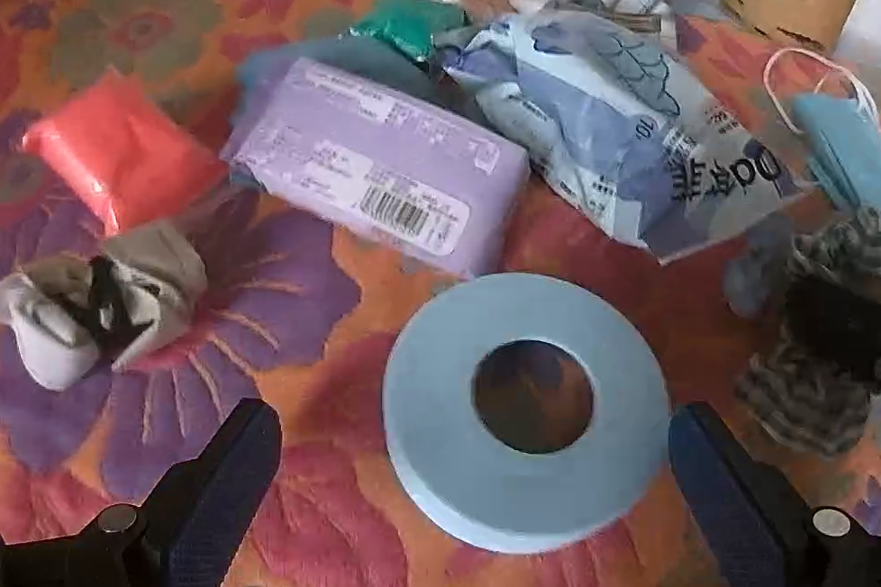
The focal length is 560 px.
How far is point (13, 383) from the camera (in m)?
0.116
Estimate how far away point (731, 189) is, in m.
0.149
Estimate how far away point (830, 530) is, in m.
0.063
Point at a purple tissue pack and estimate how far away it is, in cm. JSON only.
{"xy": [376, 159], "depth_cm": 15.2}
